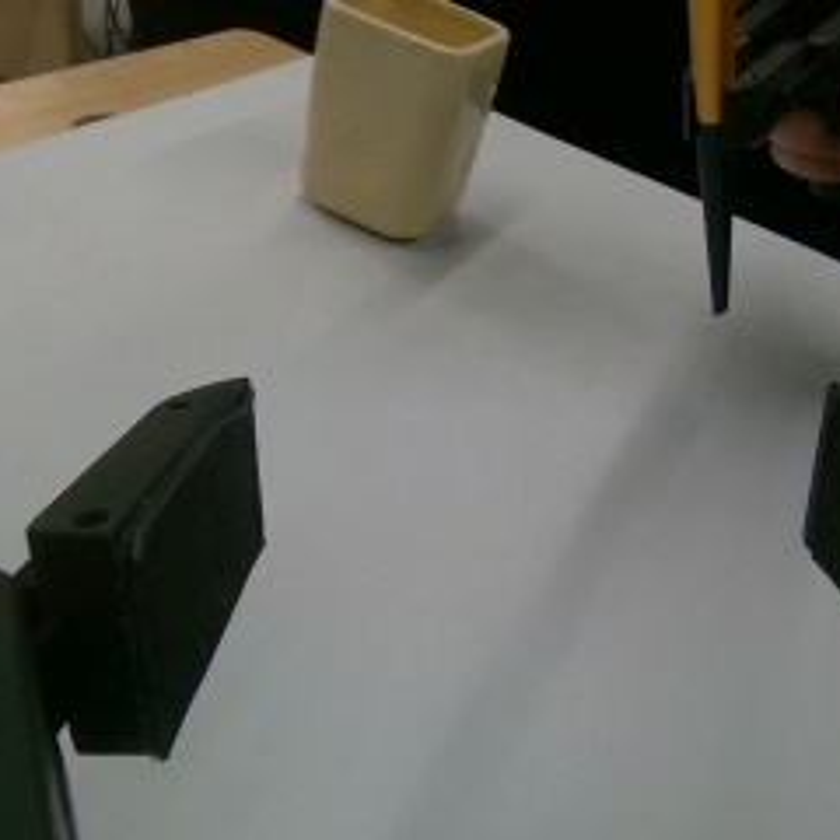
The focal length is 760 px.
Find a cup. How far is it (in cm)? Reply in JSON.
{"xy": [411, 54], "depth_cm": 36.5}
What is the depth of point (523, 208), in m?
0.505
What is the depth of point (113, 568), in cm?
6.7
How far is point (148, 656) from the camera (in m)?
0.071
